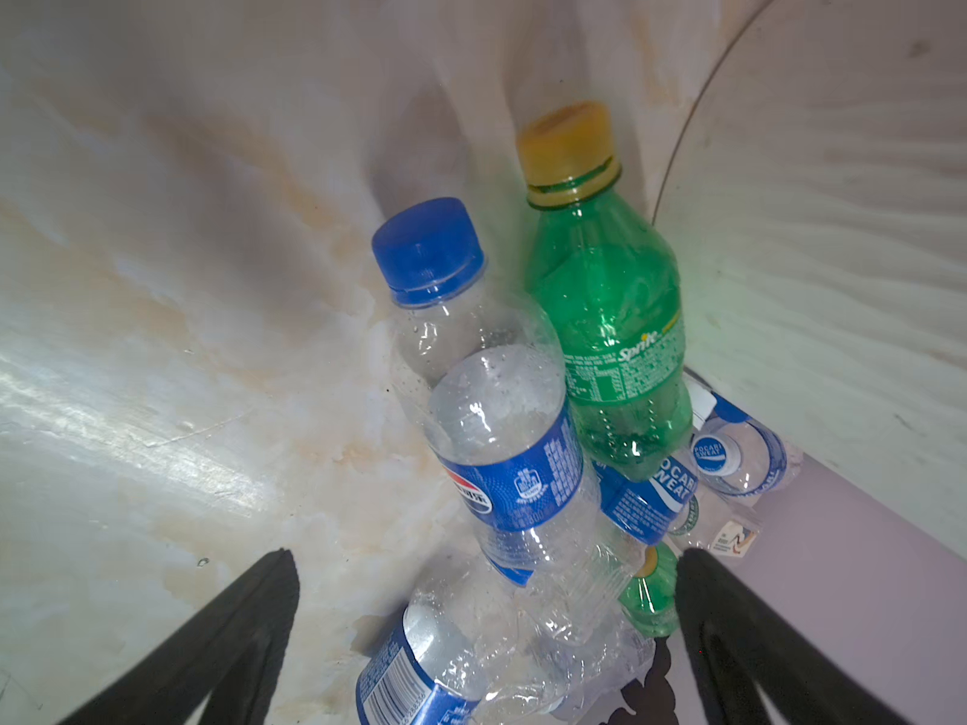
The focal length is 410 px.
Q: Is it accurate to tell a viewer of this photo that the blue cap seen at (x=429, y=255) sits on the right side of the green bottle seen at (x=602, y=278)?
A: no
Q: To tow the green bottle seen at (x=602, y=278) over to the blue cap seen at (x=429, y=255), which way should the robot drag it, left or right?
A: left
